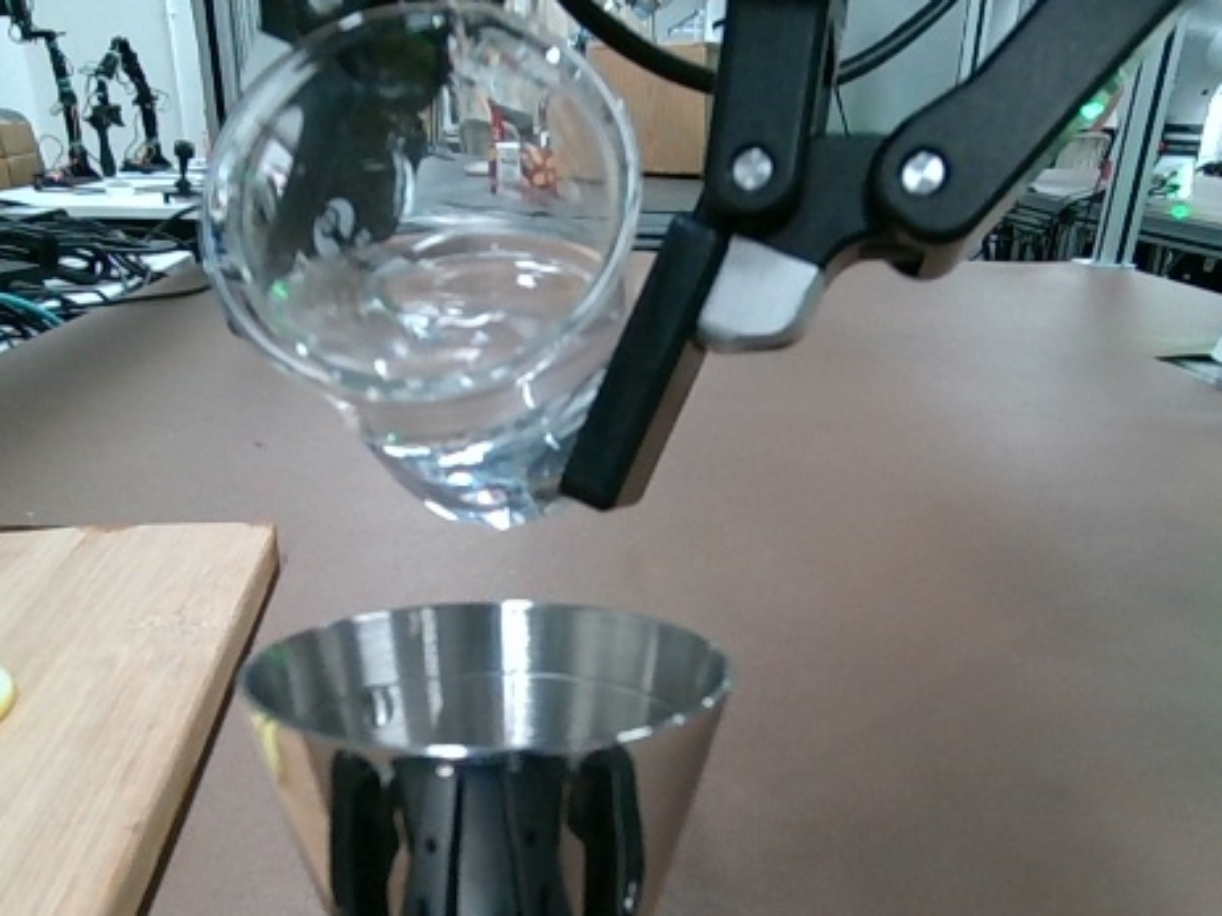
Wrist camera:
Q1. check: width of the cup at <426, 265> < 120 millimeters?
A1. yep

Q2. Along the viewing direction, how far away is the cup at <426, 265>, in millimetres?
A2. It's roughly 166 millimeters from the lens.

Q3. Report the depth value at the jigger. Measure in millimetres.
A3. Approximately 90 millimeters.

